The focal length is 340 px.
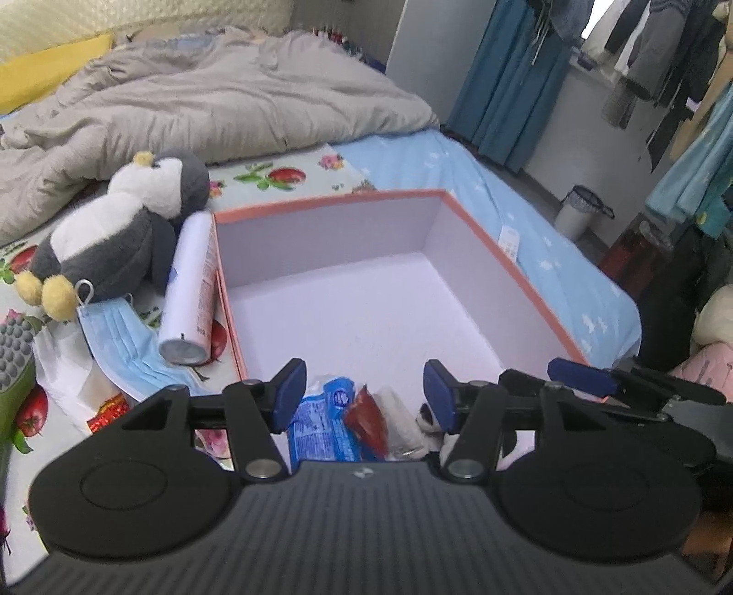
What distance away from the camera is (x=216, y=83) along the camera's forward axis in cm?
61.9

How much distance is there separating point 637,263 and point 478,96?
5.177ft

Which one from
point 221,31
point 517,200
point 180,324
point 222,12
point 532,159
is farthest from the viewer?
point 532,159

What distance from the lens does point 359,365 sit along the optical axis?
39.2cm

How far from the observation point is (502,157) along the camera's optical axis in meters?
2.137

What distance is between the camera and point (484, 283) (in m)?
0.431

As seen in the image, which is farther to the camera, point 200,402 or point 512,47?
point 512,47

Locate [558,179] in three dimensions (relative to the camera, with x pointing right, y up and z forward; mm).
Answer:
(1334, 738, 2008)

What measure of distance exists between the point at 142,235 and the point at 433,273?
409mm

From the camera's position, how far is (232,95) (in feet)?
1.889

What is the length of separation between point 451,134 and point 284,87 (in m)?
1.929

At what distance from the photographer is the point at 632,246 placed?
1.224 metres

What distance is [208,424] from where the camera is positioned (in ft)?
0.278

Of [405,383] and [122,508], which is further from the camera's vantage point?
[405,383]

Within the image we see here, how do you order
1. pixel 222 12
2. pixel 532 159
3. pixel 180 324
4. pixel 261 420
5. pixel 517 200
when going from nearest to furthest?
pixel 261 420 → pixel 180 324 → pixel 517 200 → pixel 222 12 → pixel 532 159

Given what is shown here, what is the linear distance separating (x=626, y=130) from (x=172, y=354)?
92.44 inches

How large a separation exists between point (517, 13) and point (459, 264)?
2207 mm

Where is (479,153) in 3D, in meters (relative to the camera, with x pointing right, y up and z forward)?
(0.816, 0.947, 2.212)

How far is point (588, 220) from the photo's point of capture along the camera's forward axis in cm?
174.7

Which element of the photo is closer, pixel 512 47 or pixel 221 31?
pixel 221 31

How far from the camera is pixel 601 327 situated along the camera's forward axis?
20.82 inches

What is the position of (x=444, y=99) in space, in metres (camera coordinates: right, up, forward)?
(0.565, 1.323, 2.118)

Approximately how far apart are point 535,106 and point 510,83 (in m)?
0.223
